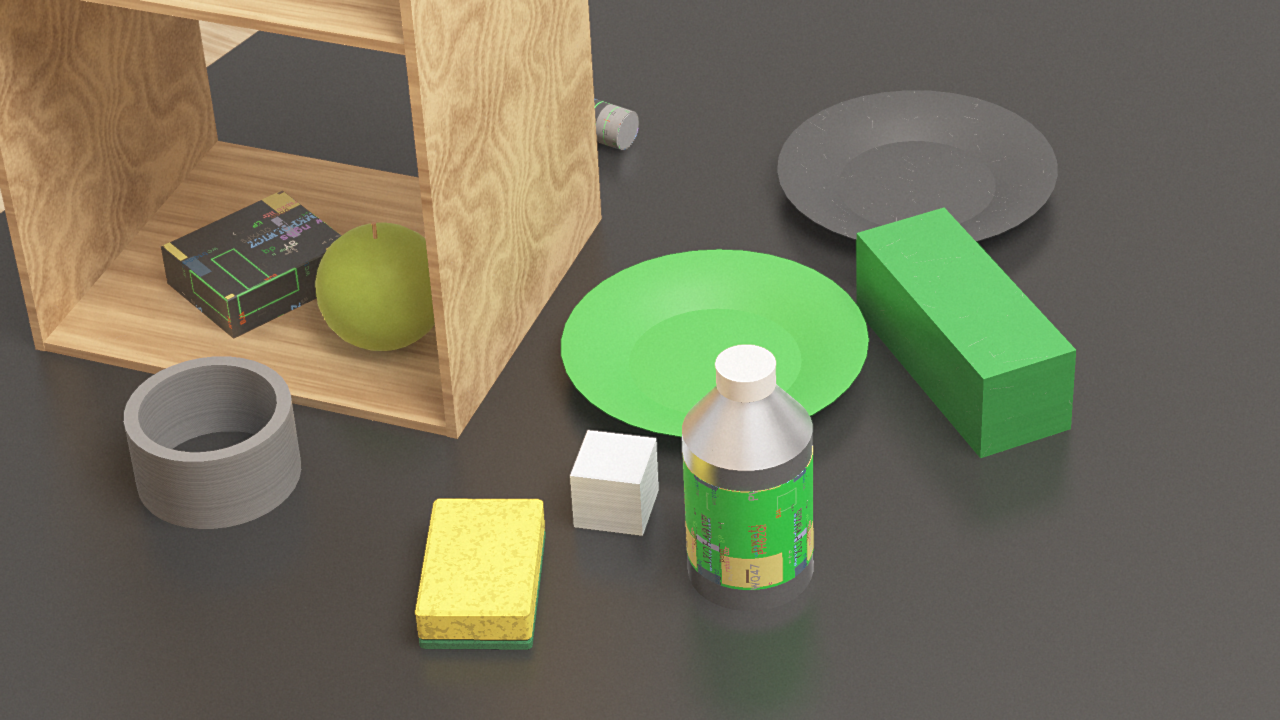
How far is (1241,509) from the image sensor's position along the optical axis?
1516mm

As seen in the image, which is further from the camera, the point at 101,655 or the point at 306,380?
the point at 306,380

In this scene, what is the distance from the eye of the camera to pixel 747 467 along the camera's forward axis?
1.411 metres

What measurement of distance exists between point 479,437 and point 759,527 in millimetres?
222

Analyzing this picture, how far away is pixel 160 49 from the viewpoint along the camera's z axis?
5.695ft

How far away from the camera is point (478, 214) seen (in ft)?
5.109

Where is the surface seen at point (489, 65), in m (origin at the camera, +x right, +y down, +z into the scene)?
(-0.082, -0.160, 1.531)

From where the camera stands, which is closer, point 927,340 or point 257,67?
point 927,340

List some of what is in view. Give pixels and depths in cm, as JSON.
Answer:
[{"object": "sponge", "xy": [481, 574], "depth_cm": 146.2}, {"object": "cube", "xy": [614, 483], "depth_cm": 150.0}]

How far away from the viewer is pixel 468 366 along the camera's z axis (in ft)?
5.205

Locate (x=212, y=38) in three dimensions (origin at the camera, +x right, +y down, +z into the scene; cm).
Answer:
(-51.0, -38.4, 336.9)

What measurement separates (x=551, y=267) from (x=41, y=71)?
31.8 centimetres

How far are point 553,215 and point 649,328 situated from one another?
0.292 feet

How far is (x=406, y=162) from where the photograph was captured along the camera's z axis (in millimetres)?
1813

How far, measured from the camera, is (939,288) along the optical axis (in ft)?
5.217

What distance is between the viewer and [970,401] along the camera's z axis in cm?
155.0

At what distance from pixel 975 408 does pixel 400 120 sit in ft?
1.621

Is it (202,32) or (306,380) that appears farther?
(202,32)
